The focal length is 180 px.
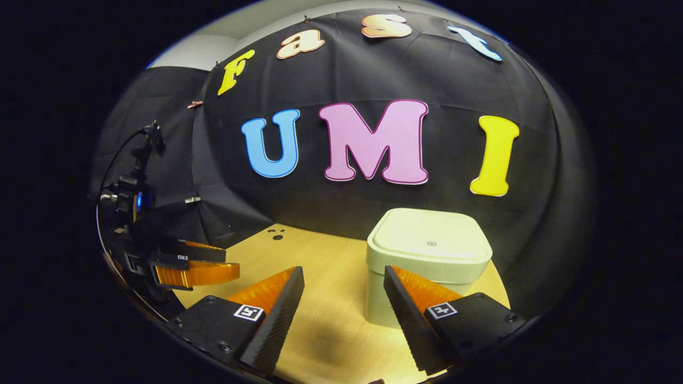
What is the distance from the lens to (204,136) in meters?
0.661

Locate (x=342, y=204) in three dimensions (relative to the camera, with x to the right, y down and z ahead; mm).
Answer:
(4, 31, 654)

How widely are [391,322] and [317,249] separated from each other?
0.464 m

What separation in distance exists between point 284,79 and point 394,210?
0.678 metres

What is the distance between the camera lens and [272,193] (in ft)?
2.514

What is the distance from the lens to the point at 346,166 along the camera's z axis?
1.867 ft

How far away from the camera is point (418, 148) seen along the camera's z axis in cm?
44.5

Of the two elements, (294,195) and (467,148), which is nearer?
(467,148)

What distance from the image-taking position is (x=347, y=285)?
452mm

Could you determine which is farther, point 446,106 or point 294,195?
point 294,195

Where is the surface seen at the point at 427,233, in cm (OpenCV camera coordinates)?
(13.9, 6.8, 24.8)

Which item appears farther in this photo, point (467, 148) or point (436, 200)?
point (436, 200)

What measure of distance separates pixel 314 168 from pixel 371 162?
0.219 m

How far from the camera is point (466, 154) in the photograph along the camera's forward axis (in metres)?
0.389

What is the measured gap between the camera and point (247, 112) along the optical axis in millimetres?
595

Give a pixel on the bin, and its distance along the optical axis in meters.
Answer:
(427, 266), 0.191 meters

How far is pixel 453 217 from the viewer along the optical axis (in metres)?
0.302

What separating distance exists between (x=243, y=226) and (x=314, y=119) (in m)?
0.766
